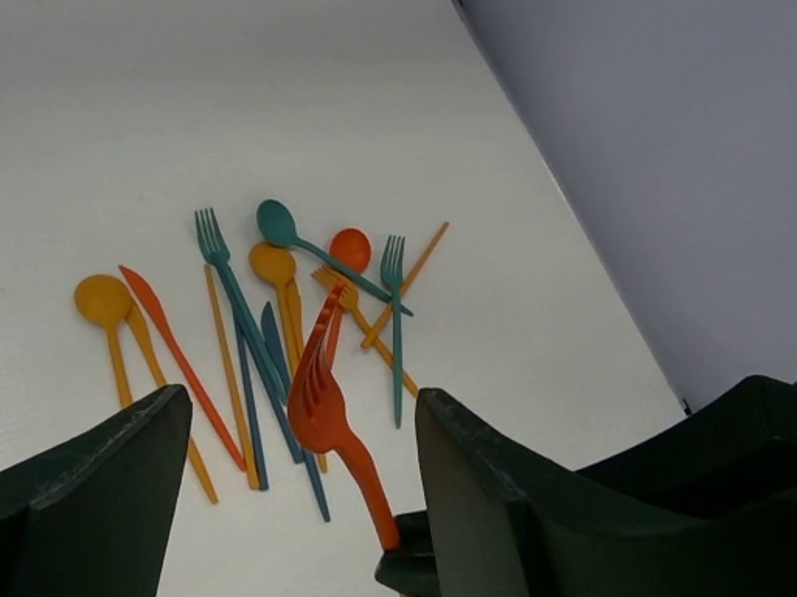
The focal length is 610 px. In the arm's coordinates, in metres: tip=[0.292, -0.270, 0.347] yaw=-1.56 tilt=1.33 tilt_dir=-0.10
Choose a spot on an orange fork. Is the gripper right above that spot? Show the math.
Orange fork: pixel (319, 420)
Spot straight below the gripper: (291, 406)
Offset right in the image ≈ 0.009 m
Offset up in the image ≈ -0.001 m
Image right, in the arm's axes = (cos(yaw), sin(yaw)) = (cos(-1.56), sin(-1.56)) = (0.011, -1.000)
Image up, in the arm's axes = (-sin(yaw), cos(yaw)) = (1.000, 0.011)
Move = offset right * image right + offset up * image up = 0.009 * (0.011, -1.000) + (-0.001) * (1.000, 0.011) = (-0.001, -0.009) m
New position = tip + move = (0.292, -0.270) + (-0.001, -0.009) = (0.291, -0.279) m
Distance to move = sqrt((-0.001)^2 + (-0.009)^2) = 0.009 m
Lined up (within 0.02 m)? 0.009 < 0.02, so yes
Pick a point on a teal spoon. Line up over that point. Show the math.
Teal spoon: pixel (277, 226)
Spot straight below the gripper: (291, 406)
Offset right in the image ≈ 0.090 m (measured in the arm's xy plane; from this camera angle, the point appears left of the landing spot)
Offset up in the image ≈ 0.256 m
Image right, in the arm's axes = (cos(yaw), sin(yaw)) = (cos(-1.56), sin(-1.56)) = (0.011, -1.000)
Image up, in the arm's axes = (-sin(yaw), cos(yaw)) = (1.000, 0.011)
Move = offset right * image right + offset up * image up = 0.090 * (0.011, -1.000) + 0.256 * (1.000, 0.011) = (0.257, -0.087) m
New position = tip + move = (0.292, -0.270) + (0.257, -0.087) = (0.549, -0.357) m
Distance to move = sqrt(0.257^2 + (-0.087)^2) = 0.271 m
Lined up already (within 0.02 m)? 0.271 >= 0.02, so no
